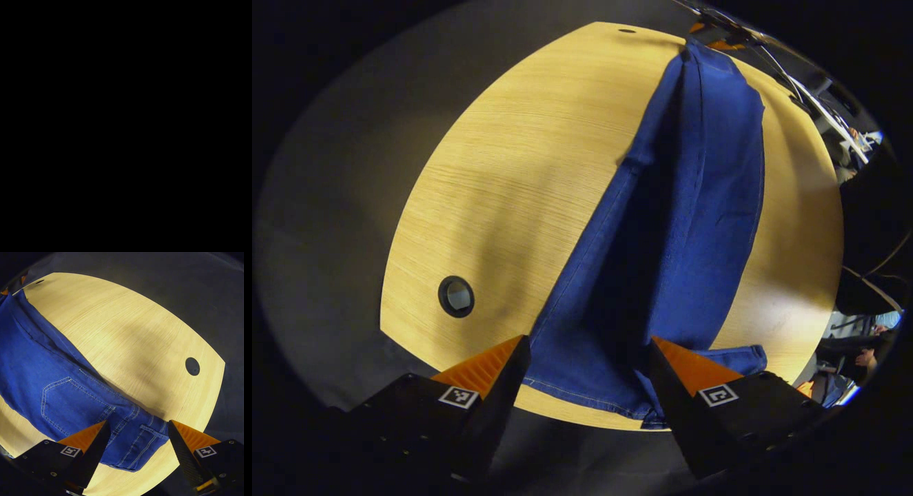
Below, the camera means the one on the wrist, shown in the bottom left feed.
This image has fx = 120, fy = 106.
(1) depth from camera for the table at (x=130, y=332)
Solution: About 10.9 in from the camera.
(2) Which has the lower depth value, the waist at (x=137, y=444) or pixel (x=105, y=309)?
Solution: It looks like the waist at (x=137, y=444) is nearer.
(3) Judge whether pixel (x=167, y=387) lies more than 20 in away from the camera.
Solution: nope
(4) Pixel (x=107, y=415): less than 4.8 in from camera?
Solution: nope
(5) What's the distance to pixel (x=173, y=456) from the camera position?
Solution: It's about 8.1 in away.
(6) Please report the distance between the lens and pixel (x=191, y=411).
Solution: Around 10.0 in.
